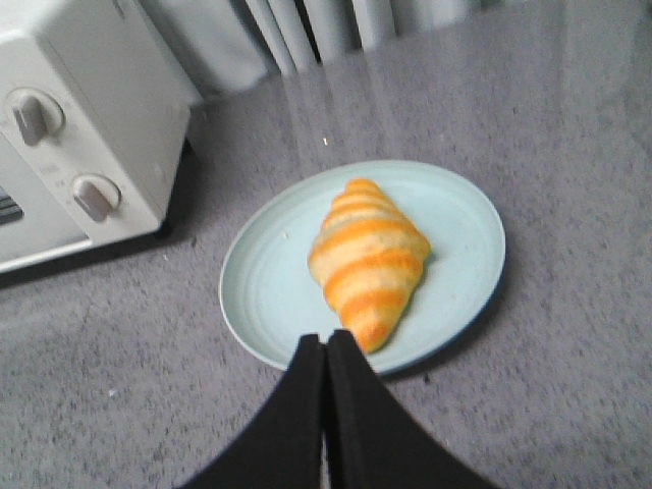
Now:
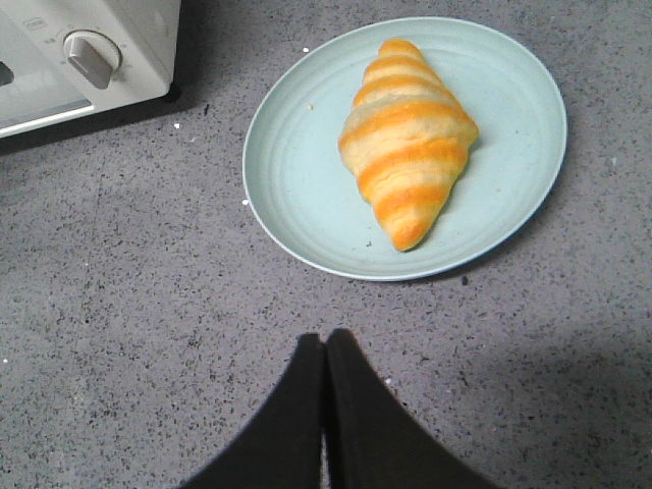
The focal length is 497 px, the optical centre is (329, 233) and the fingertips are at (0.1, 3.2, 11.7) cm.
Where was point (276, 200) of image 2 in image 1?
[250, 313]
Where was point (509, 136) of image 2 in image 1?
[460, 251]
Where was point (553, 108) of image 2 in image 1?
[493, 226]
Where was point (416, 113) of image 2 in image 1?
[372, 228]
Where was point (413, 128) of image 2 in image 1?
[369, 241]
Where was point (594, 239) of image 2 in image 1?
[544, 336]
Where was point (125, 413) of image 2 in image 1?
out of view
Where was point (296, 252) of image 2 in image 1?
[266, 358]
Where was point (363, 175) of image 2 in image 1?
[328, 284]
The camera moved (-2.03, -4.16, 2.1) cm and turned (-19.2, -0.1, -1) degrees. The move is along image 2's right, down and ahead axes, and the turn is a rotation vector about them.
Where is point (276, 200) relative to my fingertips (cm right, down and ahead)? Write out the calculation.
Match in image 1: (250, 313)
Lens distortion: small
Without the rotation = (250, 313) rotated by (19.2, 0.1, 1) degrees = (251, 143)
Disparity in y = 143 - 200 = -57 px
Pixels from centre = 143 - 233 = -90 px
Depth = (focal length * move down - pixels from centre * move ahead) / disparity = (497 * (-4.16) - (-90) * 2.1) / (-57) = (-2067.52 - (-189)) / (-57) = -1878.52 / (-57) = 33.0 cm
Right of the camera = (x - centre x) * depth / focal length = (276 - 329) * 33.0 / 497 = -3.5 cm
Down from the camera = (y - centre y) * depth / focal length = (200 - 233) * 33.0 / 497 = -2.2 cm
From the fingertips = (right, down, depth) - fingertips = (-3.5, -2.2, 33.0) - (0.1, 3.2, 11.7) = (-3.6, -5.4, 21.3) cm
Between the fingers? no
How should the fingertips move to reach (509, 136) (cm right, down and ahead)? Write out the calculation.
Match in image 1: (460, 251)
Lens distortion: small
Without the rotation = (460, 251) rotated by (19.2, 0.1, 1) degrees = (468, 82)
Disparity in y = 82 - 136 = -54 px
Pixels from centre = 82 - 233 = -151 px
Depth = (focal length * move down - pixels from centre * move ahead) / disparity = (497 * (-4.16) - (-151) * 2.1) / (-54) = (-2067.52 - (-317.1)) / (-54) = -1750.42 / (-54) = 32.4 cm
Right of the camera = (x - centre x) * depth / focal length = (509 - 329) * 32.4 / 497 = 11.7 cm
Down from the camera = (y - centre y) * depth / focal length = (136 - 233) * 32.4 / 497 = -6.3 cm
From the fingertips = (right, down, depth) - fingertips = (11.7, -6.3, 32.4) - (0.1, 3.2, 11.7) = (11.6, -9.5, 20.7) cm
Between the fingers? no
